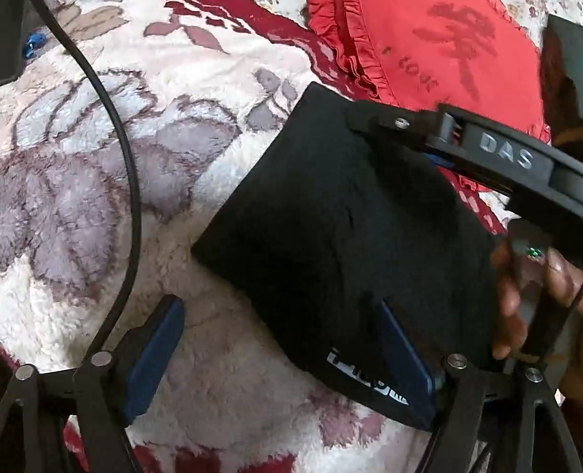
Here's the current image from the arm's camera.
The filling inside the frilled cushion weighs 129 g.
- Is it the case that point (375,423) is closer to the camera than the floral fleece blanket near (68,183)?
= Nope.
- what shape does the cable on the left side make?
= It bends in a long, smooth curve.
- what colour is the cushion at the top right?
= The cushion is red.
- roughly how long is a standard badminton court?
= A standard badminton court is about 13.4 m long.
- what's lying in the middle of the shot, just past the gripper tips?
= It's a piece of dark clothing lying on the bedding.
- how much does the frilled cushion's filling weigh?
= 129 g
